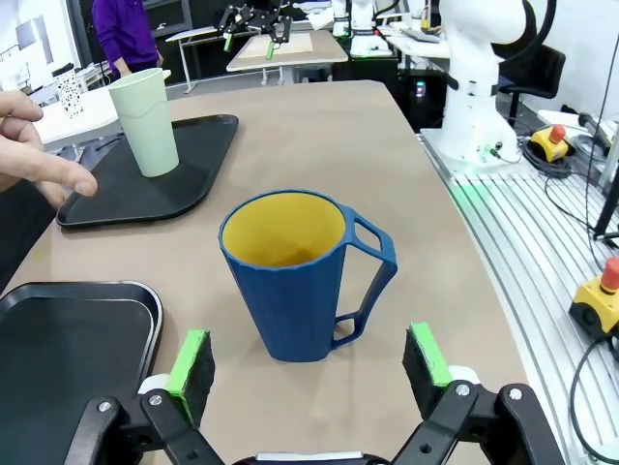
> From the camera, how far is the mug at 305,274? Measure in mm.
186 mm
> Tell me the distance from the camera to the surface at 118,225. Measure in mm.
426 mm
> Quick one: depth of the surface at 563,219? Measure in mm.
583 mm
